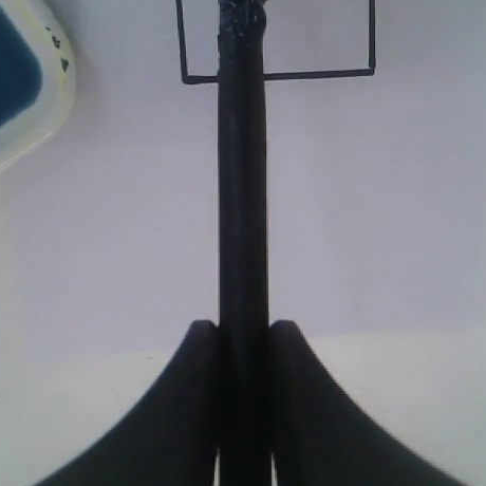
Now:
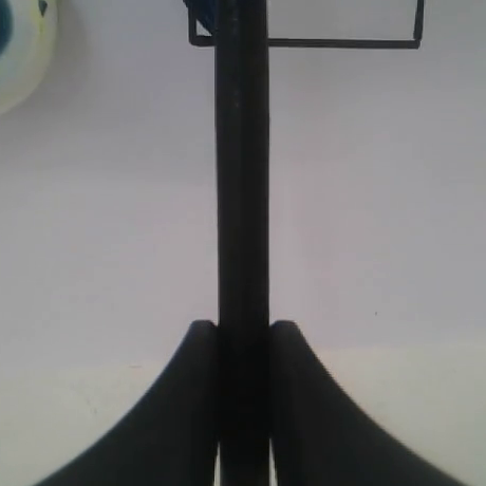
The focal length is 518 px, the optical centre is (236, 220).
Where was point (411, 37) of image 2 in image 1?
[367, 66]
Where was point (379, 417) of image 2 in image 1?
[369, 399]
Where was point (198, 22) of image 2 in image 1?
[189, 65]
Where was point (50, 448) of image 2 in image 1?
[82, 430]
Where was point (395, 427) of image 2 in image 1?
[385, 408]
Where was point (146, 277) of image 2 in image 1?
[156, 278]
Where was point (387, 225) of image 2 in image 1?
[361, 226]
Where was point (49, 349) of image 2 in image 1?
[78, 343]
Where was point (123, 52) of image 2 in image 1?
[129, 94]
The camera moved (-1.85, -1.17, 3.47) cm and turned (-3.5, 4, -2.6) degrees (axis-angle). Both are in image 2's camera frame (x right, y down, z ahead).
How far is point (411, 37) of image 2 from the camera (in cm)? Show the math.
Match in image 1: (367, 66)
Lens distortion: small
Without the rotation = (367, 66) rotated by (3.5, -4, 2.6) degrees = (339, 39)
Shift in x = 339 − 411 = -72 px
Pixels from centre = 339 − 236 = 103 px
Depth = (focal length × move right − pixels from centre × move ahead) ÷ shift = (518 × (-1.85) − 103 × 3.47) ÷ (-72) = (-958.3 − 357.41) ÷ (-72) = -1315.71 ÷ (-72) = 18.3 cm
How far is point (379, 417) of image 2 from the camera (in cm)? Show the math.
Match in image 1: (369, 399)
Lens distortion: small
Without the rotation = (369, 399) rotated by (3.5, -4, 2.6) degrees = (322, 367)
Shift in x = 322 − 379 = -57 px
Pixels from centre = 322 − 236 = 86 px
Depth = (focal length × move right − pixels from centre × move ahead) ÷ shift = (518 × (-1.85) − 86 × 3.47) ÷ (-57) = (-958.3 − 298.42) ÷ (-57) = -1256.72 ÷ (-57) = 22.0 cm
